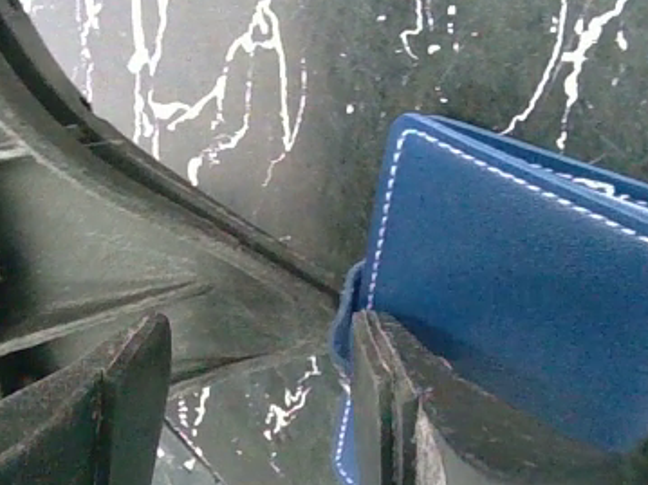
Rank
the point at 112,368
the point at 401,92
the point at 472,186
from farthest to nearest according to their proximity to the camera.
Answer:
the point at 401,92
the point at 472,186
the point at 112,368

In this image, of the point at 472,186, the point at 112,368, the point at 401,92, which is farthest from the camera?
the point at 401,92

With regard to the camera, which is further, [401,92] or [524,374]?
[401,92]

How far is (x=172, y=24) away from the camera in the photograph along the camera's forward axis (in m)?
0.221

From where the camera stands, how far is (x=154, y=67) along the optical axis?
0.234 meters

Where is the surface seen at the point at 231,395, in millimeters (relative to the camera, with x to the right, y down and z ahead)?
(-33, 55, 253)

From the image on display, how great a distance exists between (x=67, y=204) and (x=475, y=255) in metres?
0.083

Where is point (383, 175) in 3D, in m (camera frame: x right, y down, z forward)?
(0.013, -0.014, 0.152)

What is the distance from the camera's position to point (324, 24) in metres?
0.178

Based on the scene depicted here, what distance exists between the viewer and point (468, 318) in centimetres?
14.1

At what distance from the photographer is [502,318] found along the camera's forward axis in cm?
13.5

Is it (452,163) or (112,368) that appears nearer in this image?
(112,368)

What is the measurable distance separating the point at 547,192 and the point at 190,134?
137 mm

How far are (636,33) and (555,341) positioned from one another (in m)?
0.057

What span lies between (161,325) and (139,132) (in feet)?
0.425

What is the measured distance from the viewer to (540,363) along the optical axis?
13.1 cm

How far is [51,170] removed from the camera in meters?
0.142

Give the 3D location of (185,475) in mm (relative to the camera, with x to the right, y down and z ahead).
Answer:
(-59, 99, 299)

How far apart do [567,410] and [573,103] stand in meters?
0.058

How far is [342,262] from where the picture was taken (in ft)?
0.641

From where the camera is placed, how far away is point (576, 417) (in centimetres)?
12.9

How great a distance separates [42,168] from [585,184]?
106 millimetres
